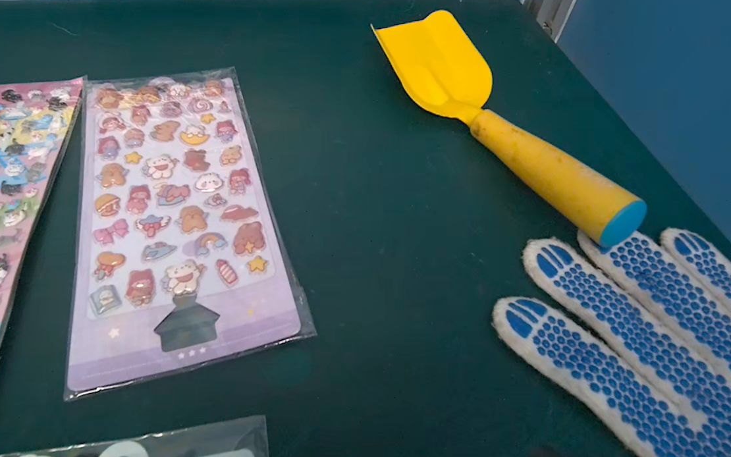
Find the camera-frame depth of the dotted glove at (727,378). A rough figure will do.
Maybe 22 centimetres.
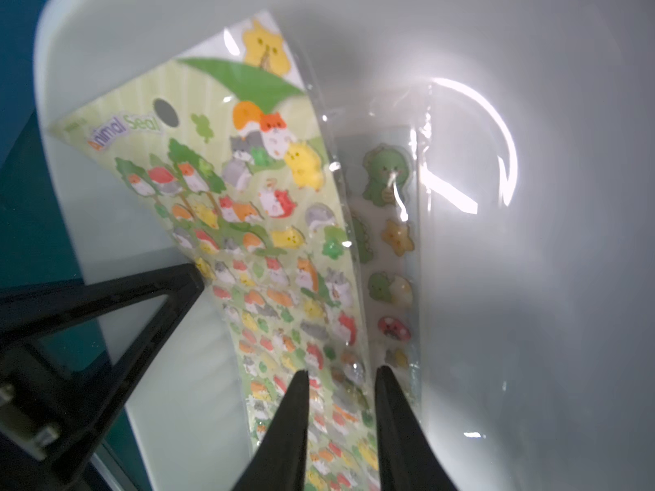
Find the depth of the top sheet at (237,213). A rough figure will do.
Maybe 9 centimetres.
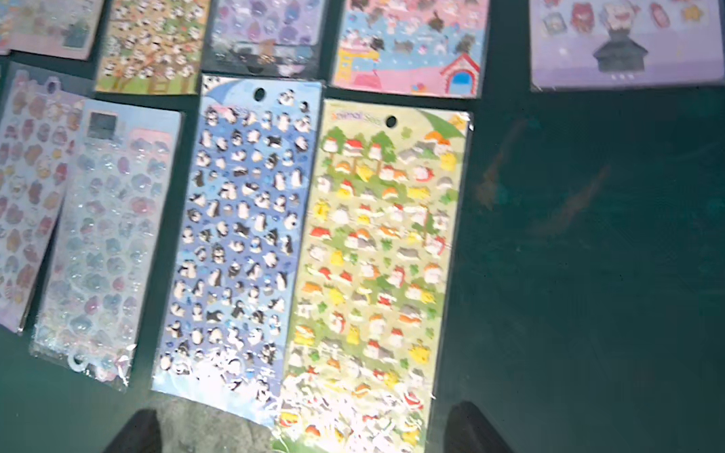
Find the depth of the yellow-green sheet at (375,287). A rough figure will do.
Maybe 31 centimetres.
